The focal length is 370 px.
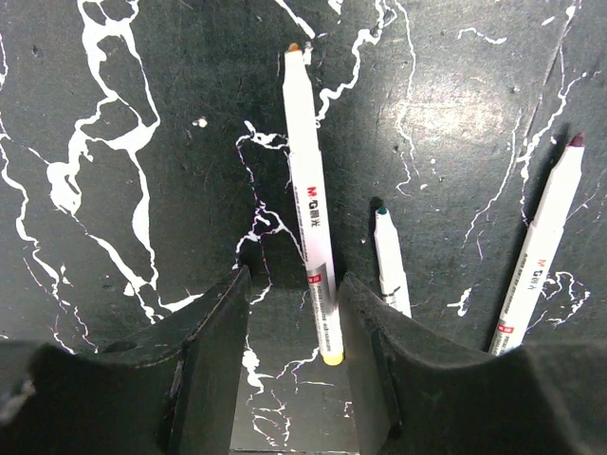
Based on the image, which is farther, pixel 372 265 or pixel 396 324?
pixel 372 265

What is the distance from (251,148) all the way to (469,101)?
0.067m

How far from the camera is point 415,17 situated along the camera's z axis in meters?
0.098

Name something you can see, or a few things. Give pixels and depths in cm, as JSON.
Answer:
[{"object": "green-tipped pen", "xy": [391, 266], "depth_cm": 13.6}, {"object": "dark-tipped pen", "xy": [542, 256], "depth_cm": 12.9}]

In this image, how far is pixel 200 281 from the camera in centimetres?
15.3

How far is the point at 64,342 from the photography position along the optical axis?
178 mm

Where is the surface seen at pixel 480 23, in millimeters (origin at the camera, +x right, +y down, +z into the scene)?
(49, -55, 98)

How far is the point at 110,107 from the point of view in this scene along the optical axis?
0.114 metres

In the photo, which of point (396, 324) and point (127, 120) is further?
point (127, 120)

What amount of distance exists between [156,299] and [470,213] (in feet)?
0.427

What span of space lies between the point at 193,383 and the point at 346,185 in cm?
7.9

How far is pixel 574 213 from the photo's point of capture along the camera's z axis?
0.425 ft

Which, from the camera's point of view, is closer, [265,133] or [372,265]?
[265,133]

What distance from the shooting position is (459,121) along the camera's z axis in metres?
0.113

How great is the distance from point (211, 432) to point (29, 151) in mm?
107

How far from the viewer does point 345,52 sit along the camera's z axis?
10.3 cm

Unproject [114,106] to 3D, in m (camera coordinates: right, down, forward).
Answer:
(-0.056, -0.038, 0.114)

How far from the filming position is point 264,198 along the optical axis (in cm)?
13.0
